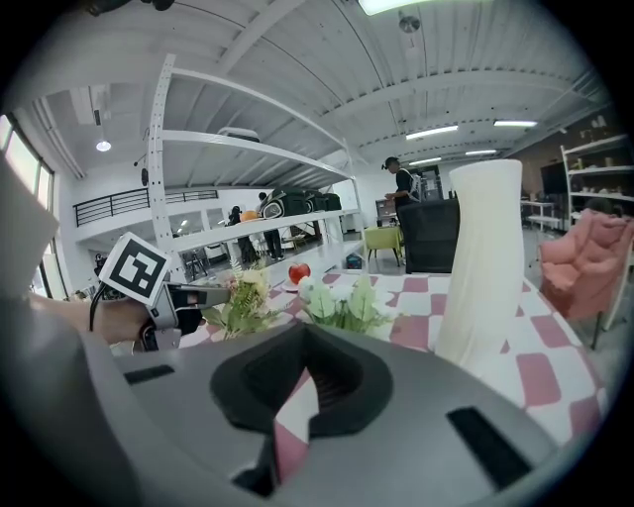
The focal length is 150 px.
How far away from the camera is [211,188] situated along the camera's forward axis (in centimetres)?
99.0

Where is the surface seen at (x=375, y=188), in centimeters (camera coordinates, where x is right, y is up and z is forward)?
(224.1, 213.5, 450.7)

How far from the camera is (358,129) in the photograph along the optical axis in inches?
106.77

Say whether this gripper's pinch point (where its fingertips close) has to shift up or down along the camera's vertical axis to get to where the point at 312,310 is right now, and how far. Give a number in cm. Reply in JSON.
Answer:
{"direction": "down", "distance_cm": 4.2}

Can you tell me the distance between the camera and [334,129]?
2.614 m

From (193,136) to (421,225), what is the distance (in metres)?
1.472

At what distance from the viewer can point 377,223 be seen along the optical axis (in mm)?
2634

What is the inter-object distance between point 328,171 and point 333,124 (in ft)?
6.295

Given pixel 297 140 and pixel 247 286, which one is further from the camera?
pixel 297 140

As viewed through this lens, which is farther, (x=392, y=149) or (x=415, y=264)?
(x=392, y=149)

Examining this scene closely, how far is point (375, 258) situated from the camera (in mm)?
2944

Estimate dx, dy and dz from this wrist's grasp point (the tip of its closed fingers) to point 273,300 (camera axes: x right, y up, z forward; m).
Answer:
(-0.104, -0.101, 0.354)

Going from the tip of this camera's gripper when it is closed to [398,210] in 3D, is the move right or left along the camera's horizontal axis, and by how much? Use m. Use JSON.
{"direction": "right", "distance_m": 0.712}

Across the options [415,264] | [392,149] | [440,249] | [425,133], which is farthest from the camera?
[392,149]

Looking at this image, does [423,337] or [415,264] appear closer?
[423,337]

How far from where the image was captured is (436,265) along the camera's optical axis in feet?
3.310

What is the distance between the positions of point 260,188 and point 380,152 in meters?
4.524

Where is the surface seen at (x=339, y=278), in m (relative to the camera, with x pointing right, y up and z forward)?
(0.109, -0.093, 0.519)

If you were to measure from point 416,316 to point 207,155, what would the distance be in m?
1.020

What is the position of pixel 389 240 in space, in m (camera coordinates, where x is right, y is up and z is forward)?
(1.290, 0.200, 2.200)

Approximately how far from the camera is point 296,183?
1.596 m

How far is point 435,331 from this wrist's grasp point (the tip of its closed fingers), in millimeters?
253

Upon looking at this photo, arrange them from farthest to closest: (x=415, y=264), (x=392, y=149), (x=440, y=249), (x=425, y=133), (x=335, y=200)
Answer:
(x=392, y=149)
(x=425, y=133)
(x=335, y=200)
(x=415, y=264)
(x=440, y=249)

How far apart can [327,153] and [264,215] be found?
139.3 cm

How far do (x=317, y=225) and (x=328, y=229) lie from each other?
9.618ft

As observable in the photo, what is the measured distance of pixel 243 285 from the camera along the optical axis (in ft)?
0.809

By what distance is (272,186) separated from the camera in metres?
1.470
